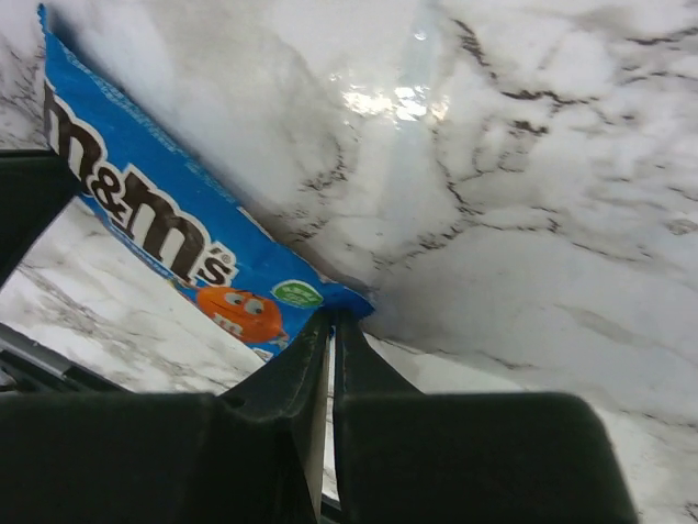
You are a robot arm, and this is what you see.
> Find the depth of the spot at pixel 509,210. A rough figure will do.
I'd say 0.10 metres.
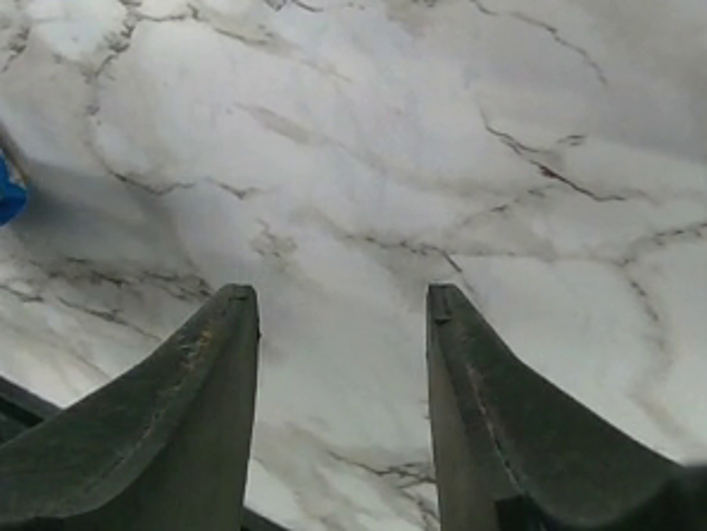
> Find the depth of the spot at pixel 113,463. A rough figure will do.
I'd say 0.08 metres.
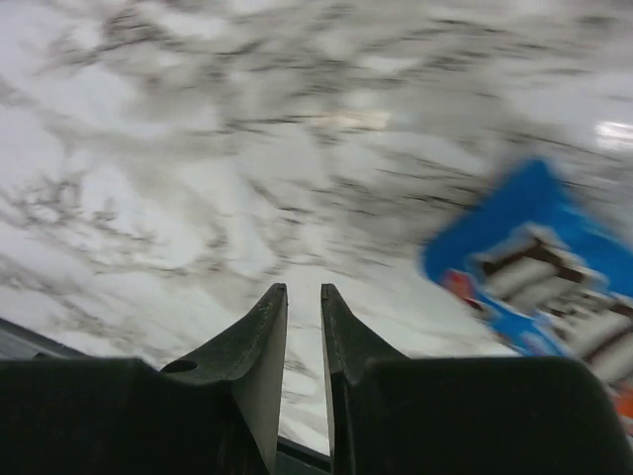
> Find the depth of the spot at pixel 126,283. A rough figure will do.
I'd say 0.28 metres.
